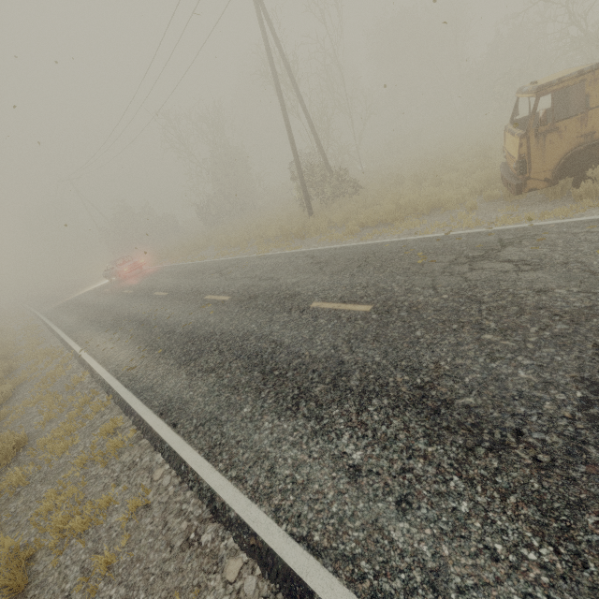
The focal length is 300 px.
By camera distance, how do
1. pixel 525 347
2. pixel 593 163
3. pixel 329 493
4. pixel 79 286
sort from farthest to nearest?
pixel 79 286, pixel 593 163, pixel 525 347, pixel 329 493

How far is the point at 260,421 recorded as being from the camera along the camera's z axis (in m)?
4.18

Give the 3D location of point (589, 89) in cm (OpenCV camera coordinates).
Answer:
(596, -432, 616)

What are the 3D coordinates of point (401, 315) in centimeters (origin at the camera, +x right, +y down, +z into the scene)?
(170, 27, 498)

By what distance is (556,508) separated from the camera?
2225 mm

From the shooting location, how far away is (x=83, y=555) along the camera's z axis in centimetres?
364

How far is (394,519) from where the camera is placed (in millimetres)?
2574

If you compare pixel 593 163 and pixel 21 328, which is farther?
pixel 21 328

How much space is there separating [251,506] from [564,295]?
4732 millimetres

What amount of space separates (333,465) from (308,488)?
0.34 meters

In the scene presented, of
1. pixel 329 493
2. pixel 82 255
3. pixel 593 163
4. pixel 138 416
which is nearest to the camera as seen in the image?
pixel 329 493

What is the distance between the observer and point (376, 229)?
1008cm

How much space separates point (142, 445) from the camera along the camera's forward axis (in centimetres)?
497

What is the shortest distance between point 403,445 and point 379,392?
78 cm

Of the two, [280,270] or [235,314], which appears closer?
[235,314]

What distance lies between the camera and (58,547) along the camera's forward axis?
12.3ft

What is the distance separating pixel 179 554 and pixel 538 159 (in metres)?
9.90

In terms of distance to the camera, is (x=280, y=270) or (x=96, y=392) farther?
(x=280, y=270)

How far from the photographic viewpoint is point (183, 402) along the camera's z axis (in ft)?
17.5

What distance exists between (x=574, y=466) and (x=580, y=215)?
6.00 metres

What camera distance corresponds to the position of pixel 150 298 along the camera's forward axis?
13234mm

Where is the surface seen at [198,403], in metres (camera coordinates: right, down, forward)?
(-1.72, 1.78, 5.12)

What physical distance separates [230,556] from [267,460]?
3.03 ft
